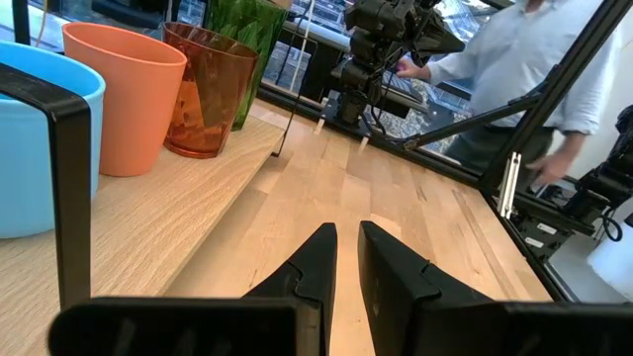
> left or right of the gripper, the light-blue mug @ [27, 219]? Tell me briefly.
The answer is left.
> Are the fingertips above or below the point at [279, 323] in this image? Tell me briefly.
The fingertips appear above the point at [279, 323] in the image.
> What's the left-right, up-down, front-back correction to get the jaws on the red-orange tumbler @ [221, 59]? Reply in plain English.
To get to the red-orange tumbler @ [221, 59]: 9.8 cm left, 6.0 cm up and 20.5 cm forward.
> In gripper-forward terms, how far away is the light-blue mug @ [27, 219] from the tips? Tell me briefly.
Roughly 7.0 cm ahead of the tips.
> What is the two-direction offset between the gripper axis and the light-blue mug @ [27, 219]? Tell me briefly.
Move the gripper 18.2 cm left and 2.9 cm down.
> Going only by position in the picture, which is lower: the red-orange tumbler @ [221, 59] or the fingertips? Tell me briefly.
The fingertips are lower in the picture.
